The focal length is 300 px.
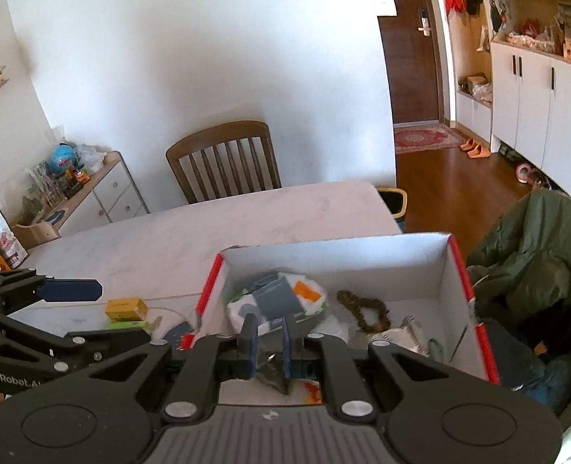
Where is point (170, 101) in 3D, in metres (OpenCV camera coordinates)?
(-0.494, -0.579, 1.158)

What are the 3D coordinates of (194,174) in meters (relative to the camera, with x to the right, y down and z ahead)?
(-0.395, -0.255, 1.255)

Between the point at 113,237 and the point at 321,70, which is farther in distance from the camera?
the point at 321,70

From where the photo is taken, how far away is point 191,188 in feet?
4.167

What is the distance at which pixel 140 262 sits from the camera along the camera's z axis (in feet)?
1.860

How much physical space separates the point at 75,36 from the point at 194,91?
2.249 ft

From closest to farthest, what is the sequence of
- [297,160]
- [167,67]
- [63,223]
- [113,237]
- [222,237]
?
1. [222,237]
2. [113,237]
3. [63,223]
4. [167,67]
5. [297,160]

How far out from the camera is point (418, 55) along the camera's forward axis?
2325 mm

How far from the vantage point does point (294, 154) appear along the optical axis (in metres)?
1.332

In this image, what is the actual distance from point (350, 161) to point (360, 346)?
1.161m

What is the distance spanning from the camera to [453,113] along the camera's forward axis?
248.9 cm

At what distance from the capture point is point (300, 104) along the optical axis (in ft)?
3.928

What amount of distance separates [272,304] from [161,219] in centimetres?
47.1

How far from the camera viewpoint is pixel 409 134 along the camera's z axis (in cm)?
257.2

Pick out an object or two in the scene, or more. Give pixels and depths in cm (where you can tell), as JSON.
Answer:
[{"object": "beaded bracelet", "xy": [364, 307]}, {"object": "dark crinkled packet", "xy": [273, 372], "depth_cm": 30.5}, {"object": "yellow box", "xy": [125, 309], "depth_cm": 42.2}]

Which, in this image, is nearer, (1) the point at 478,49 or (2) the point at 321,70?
(2) the point at 321,70

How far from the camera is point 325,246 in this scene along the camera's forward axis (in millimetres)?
336

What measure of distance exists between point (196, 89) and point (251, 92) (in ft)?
0.767
